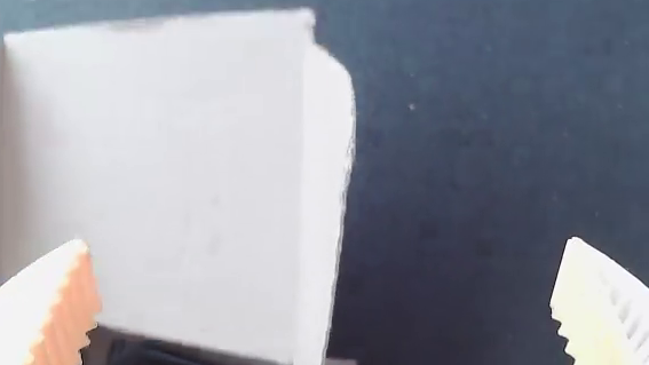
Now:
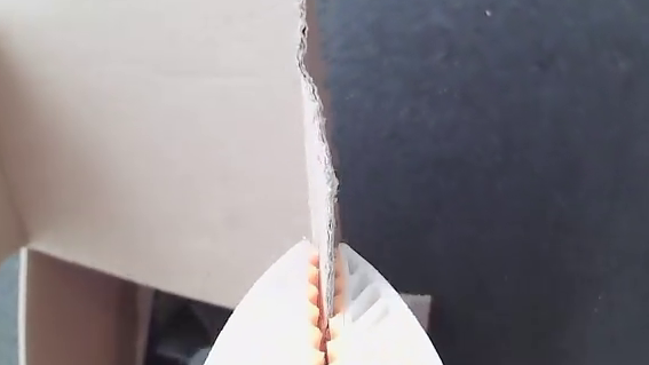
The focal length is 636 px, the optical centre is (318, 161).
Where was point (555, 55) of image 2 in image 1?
[468, 144]
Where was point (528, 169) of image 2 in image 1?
[442, 240]
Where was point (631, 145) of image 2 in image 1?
[534, 217]
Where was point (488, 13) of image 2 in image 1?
[410, 109]
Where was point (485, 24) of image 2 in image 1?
[407, 119]
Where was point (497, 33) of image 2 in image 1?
[417, 127]
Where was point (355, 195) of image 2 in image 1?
hidden
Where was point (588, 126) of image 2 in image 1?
[496, 203]
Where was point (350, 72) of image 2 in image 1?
hidden
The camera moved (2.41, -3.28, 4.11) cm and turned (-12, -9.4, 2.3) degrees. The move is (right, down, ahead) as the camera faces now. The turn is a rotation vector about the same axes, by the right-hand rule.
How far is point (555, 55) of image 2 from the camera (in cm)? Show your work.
In image 1: (468, 144)
Lens distortion: too large to triangulate
Estimated depth ≈ 26.8 cm
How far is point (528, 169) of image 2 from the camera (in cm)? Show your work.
In image 1: (442, 240)
Lens distortion: too large to triangulate
Estimated depth ≈ 26.9 cm
